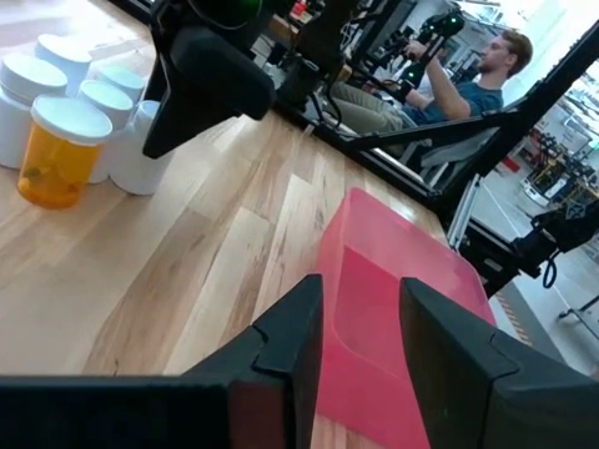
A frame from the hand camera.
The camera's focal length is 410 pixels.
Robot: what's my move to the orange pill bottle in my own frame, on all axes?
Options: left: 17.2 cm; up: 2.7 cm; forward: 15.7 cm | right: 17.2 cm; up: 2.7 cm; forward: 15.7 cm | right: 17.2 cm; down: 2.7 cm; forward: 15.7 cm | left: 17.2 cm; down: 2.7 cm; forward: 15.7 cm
left: 17.2 cm; up: 2.7 cm; forward: 15.7 cm
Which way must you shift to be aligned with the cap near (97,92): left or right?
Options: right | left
left
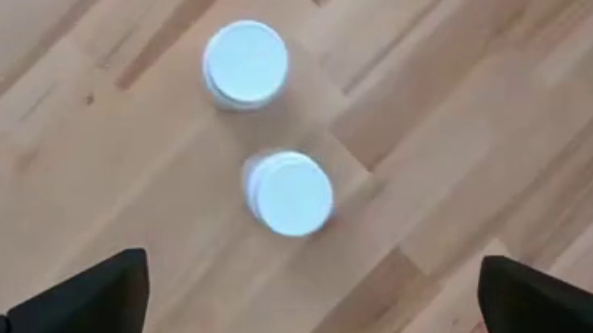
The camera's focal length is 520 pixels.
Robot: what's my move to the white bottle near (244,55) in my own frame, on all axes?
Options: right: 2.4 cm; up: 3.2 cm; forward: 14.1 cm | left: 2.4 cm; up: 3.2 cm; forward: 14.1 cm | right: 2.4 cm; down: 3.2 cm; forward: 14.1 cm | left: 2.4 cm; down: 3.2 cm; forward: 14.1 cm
left: 2.4 cm; up: 3.2 cm; forward: 14.1 cm
